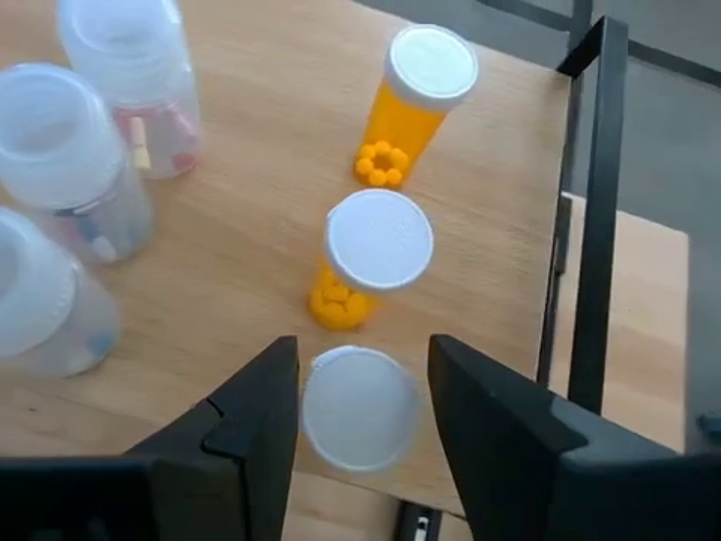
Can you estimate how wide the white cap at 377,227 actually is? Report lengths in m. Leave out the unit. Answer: 0.026
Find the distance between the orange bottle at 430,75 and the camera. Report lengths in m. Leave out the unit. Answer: 0.135
